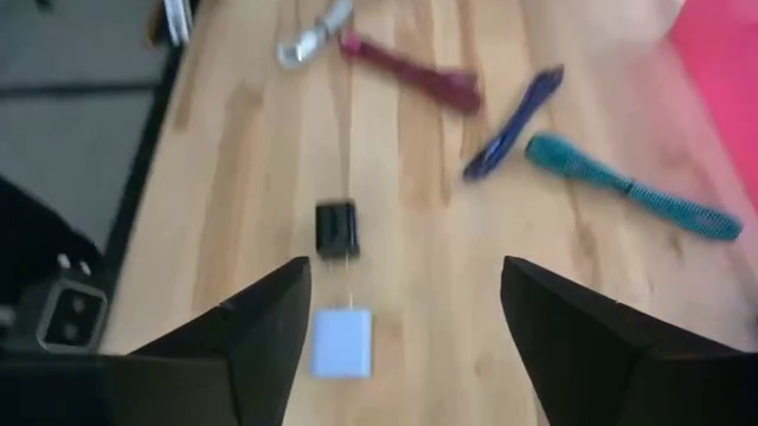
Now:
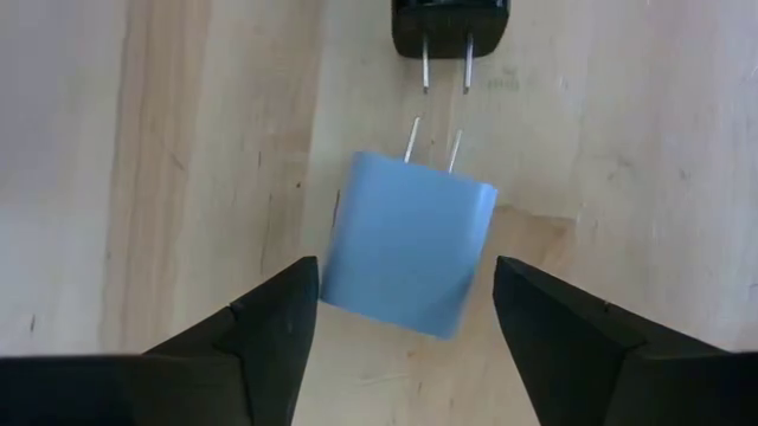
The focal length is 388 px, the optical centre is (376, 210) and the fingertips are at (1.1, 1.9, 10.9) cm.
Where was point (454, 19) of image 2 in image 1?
[338, 249]
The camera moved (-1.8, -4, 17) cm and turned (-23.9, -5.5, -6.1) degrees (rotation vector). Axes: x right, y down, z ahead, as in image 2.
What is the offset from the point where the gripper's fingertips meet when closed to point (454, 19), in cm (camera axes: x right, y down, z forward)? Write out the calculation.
Match in image 1: (338, 249)
Lens distortion: small
Corrected for the turn = (338, 249) rotated by (23.9, 5.5, 6.1) degrees = (380, 81)
Shift in x = 380 − 454 = -74 px
Pixels from centre = 380 − 376 = 4 px
Depth = (focal length × move right − pixels from centre × move ahead) ÷ shift = (388 × (-1.8) − 4 × 17) ÷ (-74) = (-698.4 − 68) ÷ (-74) = -766.4 ÷ (-74) = 10.4 cm
Right of the camera = (x − centre x) × depth ÷ focal length = (454 − 376) × 10.4 ÷ 388 = 2.1 cm
Down from the camera = (y − centre y) × depth ÷ focal length = (19 − 210) × 10.4 ÷ 388 = -5.1 cm
Offset = (right, down, depth) − fingertips = (2.1, -5.1, 10.4) − (1.1, 1.9, 10.9) = (1.0, -7.0, -0.5) cm
Between the fingers? no
